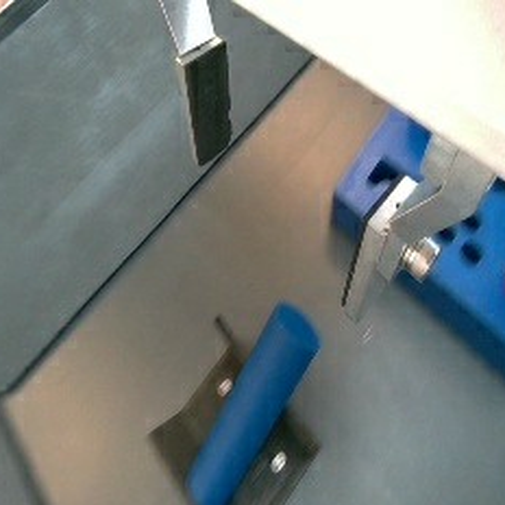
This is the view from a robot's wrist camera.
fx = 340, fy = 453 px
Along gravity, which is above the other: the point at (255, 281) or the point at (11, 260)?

the point at (11, 260)

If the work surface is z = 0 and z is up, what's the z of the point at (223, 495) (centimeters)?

4.7cm

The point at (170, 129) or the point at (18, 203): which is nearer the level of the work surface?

the point at (170, 129)

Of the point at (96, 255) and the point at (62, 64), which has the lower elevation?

the point at (96, 255)

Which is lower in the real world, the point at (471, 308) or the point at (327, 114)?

the point at (327, 114)

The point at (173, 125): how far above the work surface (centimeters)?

4.6cm

